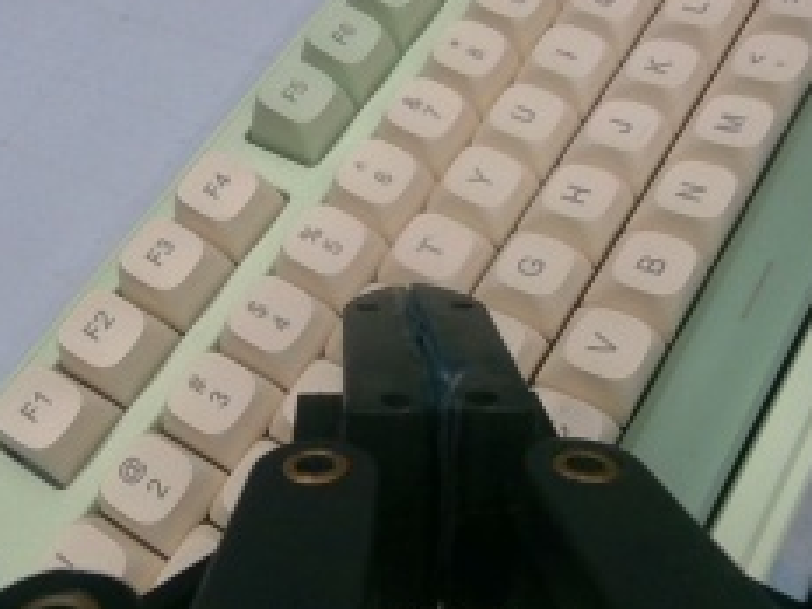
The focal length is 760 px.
> What's the minimum gripper opening that fits around the cream letter key seen at (537,246)?
approximately 0.016 metres
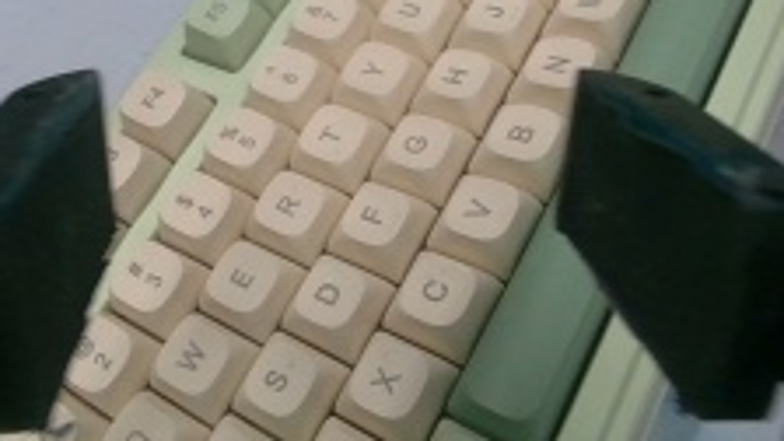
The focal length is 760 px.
> What's the minimum gripper opening that fits around the letter key seen at (379,190)?
approximately 0.016 metres
